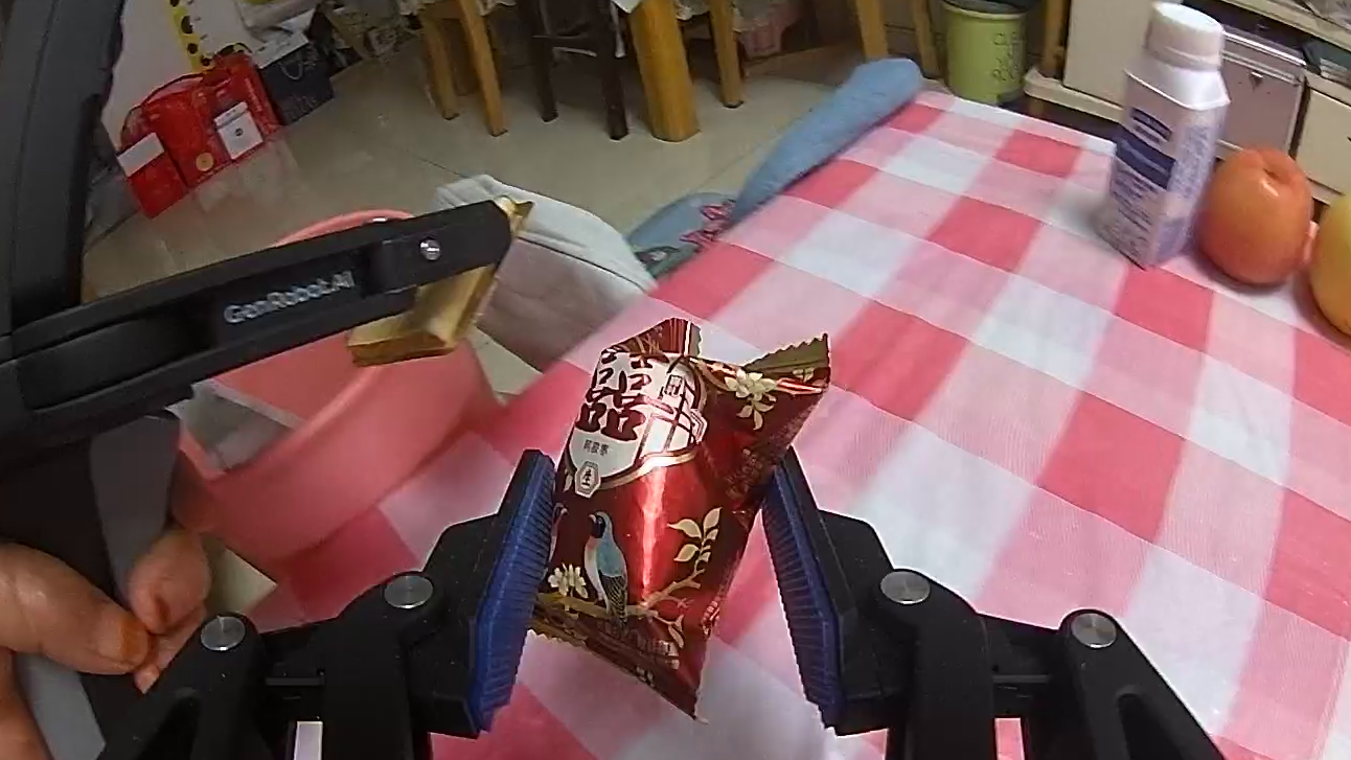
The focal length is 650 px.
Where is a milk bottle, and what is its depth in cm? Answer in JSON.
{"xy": [1169, 138], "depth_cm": 23.1}
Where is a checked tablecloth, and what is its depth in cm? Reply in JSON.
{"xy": [1132, 452], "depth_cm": 20.4}
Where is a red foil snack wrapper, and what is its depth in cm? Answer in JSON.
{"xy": [672, 504], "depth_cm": 10.0}
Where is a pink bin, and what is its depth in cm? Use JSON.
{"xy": [338, 420], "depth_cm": 22.9}
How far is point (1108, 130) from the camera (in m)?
1.142
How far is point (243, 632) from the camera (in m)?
0.060
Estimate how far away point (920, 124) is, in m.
0.429
